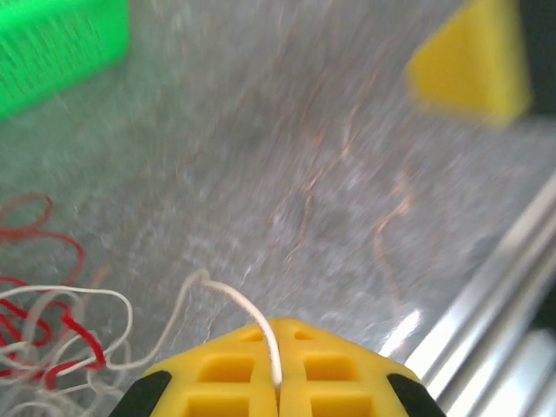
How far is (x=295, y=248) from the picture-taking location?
0.831ft

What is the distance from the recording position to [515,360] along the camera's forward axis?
9.77 inches

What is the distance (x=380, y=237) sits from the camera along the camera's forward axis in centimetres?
26.5

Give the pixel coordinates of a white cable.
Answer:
(256,313)

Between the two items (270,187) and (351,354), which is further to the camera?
(270,187)

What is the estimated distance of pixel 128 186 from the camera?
0.820 ft

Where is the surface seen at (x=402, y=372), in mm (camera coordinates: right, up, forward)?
(24, -31, 64)

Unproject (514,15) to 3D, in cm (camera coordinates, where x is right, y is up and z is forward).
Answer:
(5.6, 4.5, 7.9)

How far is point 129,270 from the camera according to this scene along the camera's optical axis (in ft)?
0.762

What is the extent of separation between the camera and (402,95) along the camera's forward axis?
0.311 metres

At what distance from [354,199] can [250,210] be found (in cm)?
8.3

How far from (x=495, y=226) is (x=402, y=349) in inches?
5.24

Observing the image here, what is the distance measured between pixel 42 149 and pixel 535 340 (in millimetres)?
396

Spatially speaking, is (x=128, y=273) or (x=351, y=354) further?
(x=128, y=273)

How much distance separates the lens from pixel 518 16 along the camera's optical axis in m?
0.079

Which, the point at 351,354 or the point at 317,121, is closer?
the point at 351,354

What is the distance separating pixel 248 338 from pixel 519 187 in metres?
0.314

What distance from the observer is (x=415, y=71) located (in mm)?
111
